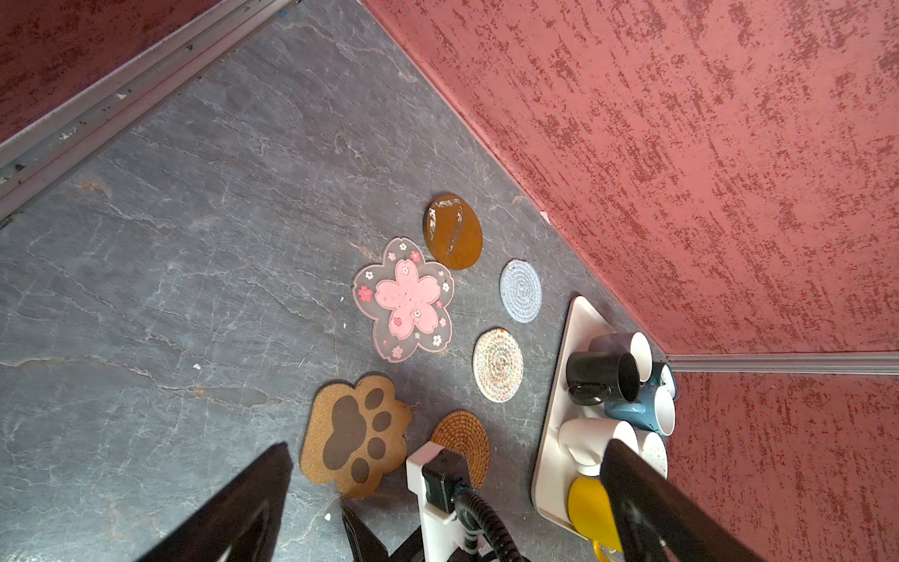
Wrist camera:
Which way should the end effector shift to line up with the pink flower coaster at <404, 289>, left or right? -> left
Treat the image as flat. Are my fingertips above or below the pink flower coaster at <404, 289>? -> below
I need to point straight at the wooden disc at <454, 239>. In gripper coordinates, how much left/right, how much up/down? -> right: 1.8 centimeters / down: 7.8 centimeters
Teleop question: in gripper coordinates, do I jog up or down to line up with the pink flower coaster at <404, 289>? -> down
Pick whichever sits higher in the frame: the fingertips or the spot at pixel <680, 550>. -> the fingertips
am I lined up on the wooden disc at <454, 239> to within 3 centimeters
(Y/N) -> N
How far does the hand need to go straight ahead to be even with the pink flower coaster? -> 31.2 centimeters
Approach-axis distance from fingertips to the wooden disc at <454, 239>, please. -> 39.4 centimeters
